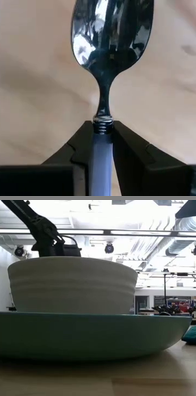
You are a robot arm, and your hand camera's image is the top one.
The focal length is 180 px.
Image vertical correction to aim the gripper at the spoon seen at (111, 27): up
